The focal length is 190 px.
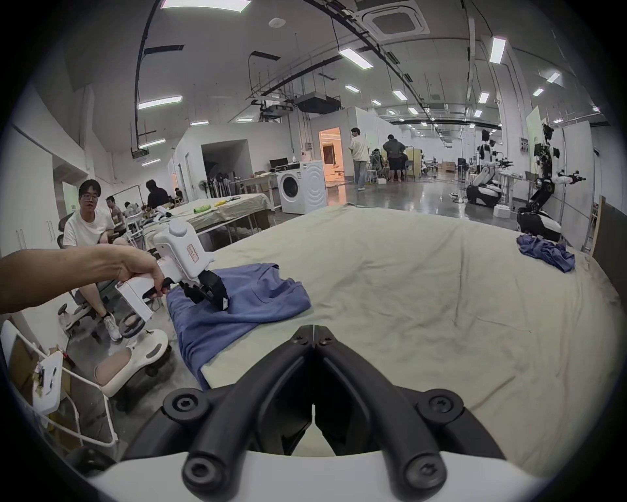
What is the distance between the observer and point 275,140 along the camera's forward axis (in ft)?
22.24

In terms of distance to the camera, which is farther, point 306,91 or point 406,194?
point 306,91

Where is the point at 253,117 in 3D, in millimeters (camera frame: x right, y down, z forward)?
(-2464, -5448, 6060)

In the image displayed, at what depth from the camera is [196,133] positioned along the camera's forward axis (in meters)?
4.61

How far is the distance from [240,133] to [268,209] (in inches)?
240.86

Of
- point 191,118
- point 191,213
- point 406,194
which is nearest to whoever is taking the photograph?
point 191,213

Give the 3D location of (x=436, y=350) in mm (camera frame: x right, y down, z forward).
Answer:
(204, 165, 236)

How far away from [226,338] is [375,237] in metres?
0.60

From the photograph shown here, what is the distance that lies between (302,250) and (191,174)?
6.68 metres

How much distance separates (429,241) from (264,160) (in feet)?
24.59

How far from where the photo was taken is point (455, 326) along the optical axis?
0.873 ft

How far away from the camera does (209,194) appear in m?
5.38

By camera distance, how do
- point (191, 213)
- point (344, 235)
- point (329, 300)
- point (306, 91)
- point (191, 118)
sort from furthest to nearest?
1. point (306, 91)
2. point (191, 118)
3. point (191, 213)
4. point (344, 235)
5. point (329, 300)

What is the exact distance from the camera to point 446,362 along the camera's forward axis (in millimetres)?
211

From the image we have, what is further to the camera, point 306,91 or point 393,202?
point 306,91

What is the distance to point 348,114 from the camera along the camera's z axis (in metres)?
5.85

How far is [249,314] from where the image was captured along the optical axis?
355 millimetres

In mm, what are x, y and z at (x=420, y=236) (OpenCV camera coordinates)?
(418, -60, 653)

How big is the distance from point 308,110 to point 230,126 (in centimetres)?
304.7

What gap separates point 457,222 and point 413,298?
27.64 inches

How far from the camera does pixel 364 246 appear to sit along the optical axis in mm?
626

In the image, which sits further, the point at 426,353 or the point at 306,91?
the point at 306,91

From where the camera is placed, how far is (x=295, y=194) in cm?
290.1
